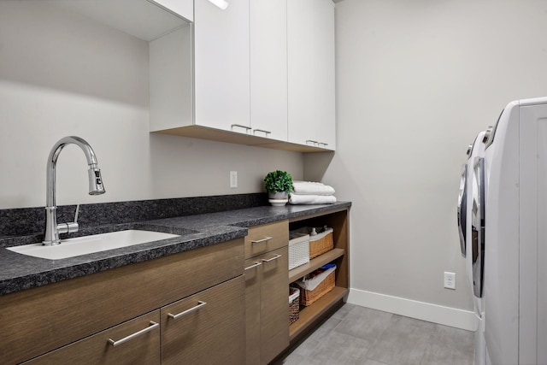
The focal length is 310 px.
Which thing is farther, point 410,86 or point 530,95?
point 410,86

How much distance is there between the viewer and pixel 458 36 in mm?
2266

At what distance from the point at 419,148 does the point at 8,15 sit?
2483mm

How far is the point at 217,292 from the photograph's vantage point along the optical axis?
1.16 m

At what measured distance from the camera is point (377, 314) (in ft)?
8.07

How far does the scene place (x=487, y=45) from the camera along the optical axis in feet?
7.10

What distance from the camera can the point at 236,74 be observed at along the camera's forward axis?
1706 mm

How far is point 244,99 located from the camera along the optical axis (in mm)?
1767

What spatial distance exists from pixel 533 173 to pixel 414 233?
1.59 m

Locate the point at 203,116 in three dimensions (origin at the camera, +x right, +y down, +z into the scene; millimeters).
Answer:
(-339, -321, 1521)

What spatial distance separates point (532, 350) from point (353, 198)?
71.2 inches

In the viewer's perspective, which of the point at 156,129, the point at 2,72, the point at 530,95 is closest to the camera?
the point at 2,72

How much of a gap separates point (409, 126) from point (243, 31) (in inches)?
58.2

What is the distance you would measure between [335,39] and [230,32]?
1.45 meters

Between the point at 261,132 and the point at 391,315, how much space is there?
69.3 inches

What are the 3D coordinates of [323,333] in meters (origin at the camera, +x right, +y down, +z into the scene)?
(0.34, 1.04, 2.15)

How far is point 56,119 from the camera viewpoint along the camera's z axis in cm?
131

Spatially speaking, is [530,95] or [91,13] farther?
[530,95]

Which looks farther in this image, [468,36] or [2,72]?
[468,36]

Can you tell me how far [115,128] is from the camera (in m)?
1.52

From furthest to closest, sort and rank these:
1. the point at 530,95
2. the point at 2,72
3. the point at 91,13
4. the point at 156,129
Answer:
the point at 530,95 → the point at 156,129 → the point at 91,13 → the point at 2,72

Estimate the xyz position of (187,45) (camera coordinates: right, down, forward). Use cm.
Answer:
(-41, -65, 149)

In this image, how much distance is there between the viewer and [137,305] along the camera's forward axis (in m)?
0.90
